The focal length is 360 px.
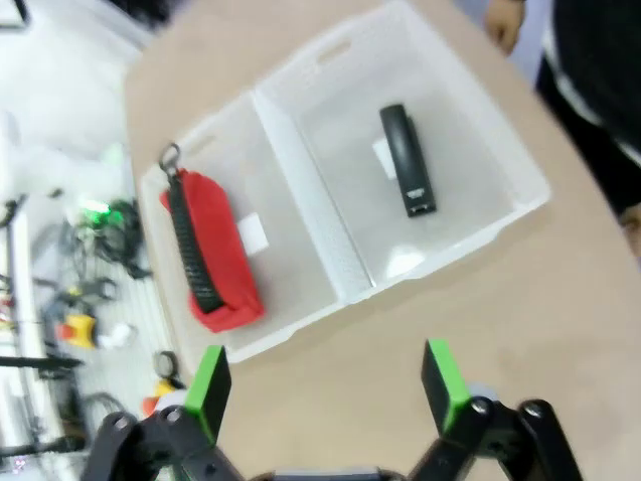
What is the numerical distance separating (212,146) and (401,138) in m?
0.26

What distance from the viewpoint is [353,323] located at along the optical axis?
40.6 cm

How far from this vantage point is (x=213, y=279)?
1.244 feet

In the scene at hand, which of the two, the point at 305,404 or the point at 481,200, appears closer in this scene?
the point at 481,200

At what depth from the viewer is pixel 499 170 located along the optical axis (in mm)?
360

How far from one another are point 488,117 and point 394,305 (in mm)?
221

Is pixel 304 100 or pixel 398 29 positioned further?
pixel 304 100

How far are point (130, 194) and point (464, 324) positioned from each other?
0.80 metres

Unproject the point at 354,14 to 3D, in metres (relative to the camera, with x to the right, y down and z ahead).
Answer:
(0.051, -0.340, 0.476)

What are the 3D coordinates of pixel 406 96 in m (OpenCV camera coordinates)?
(0.106, -0.179, 0.421)

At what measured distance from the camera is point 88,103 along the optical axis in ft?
4.89

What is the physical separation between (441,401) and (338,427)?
32.5cm

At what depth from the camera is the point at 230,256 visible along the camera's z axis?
17.27 inches

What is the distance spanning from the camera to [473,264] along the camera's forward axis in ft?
1.19

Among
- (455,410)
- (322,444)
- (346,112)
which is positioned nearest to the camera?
(455,410)

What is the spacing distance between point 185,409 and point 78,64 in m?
1.85

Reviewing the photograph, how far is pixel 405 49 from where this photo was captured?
0.43 meters

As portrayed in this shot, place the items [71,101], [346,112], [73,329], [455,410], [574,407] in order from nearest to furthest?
[455,410] → [574,407] → [346,112] → [73,329] → [71,101]

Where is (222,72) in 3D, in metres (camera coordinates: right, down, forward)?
(-0.165, -0.285, 0.562)

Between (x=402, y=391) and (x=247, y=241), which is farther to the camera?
(x=247, y=241)

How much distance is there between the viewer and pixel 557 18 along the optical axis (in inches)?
12.92

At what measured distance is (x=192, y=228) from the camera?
394 millimetres

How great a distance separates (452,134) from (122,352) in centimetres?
81.4
